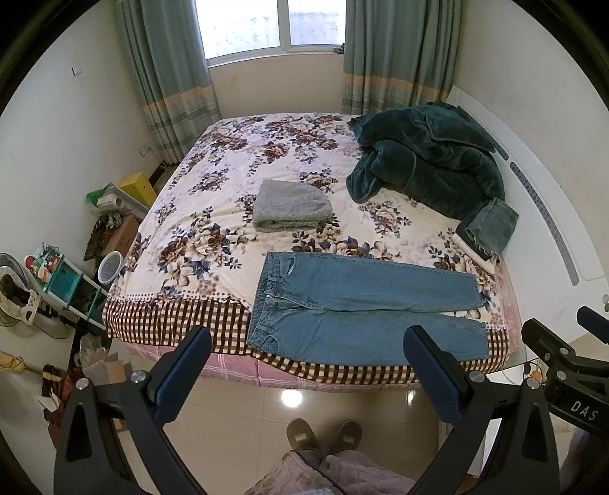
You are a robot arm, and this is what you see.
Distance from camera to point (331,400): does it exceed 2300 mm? No.
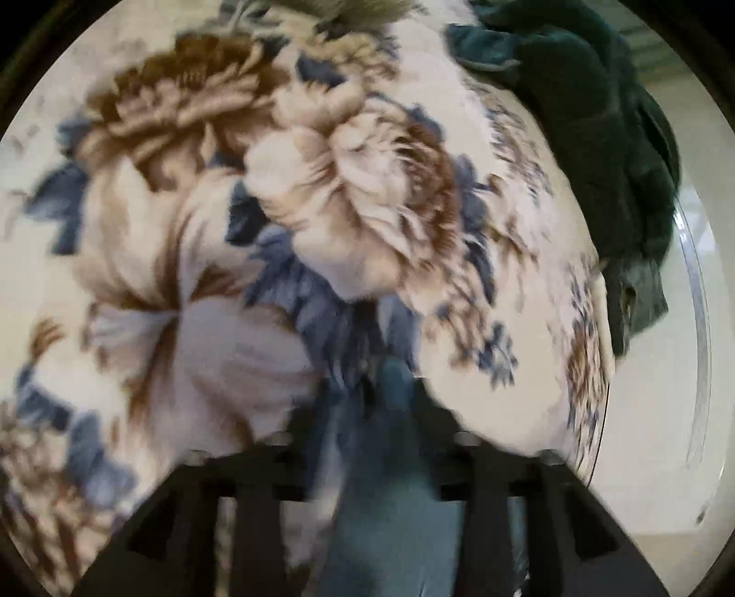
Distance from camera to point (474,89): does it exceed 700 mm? No.
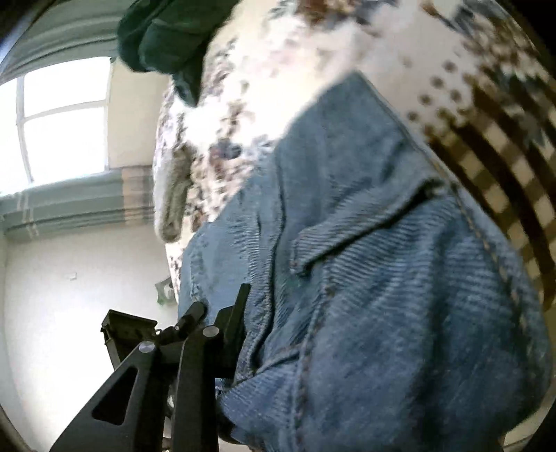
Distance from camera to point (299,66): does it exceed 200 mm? Yes.
